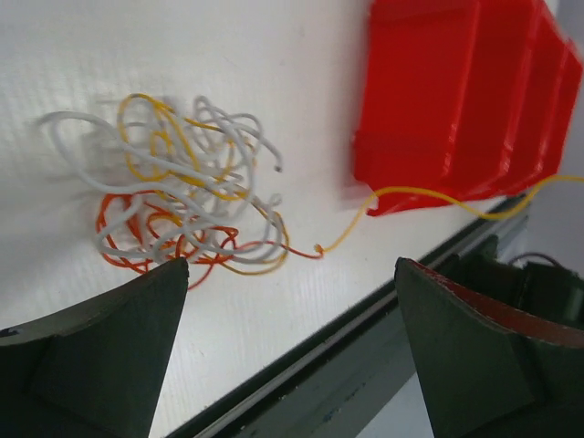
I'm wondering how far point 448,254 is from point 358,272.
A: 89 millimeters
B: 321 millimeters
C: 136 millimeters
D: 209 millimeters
D
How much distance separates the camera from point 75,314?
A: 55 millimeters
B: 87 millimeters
B
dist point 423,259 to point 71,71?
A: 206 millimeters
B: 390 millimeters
B
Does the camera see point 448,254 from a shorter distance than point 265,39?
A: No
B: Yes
A
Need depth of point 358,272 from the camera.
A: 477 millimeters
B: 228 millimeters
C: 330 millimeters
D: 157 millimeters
C
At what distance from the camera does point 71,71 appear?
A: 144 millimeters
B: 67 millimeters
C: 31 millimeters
A
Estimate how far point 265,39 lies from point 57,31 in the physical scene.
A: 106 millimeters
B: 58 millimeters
A
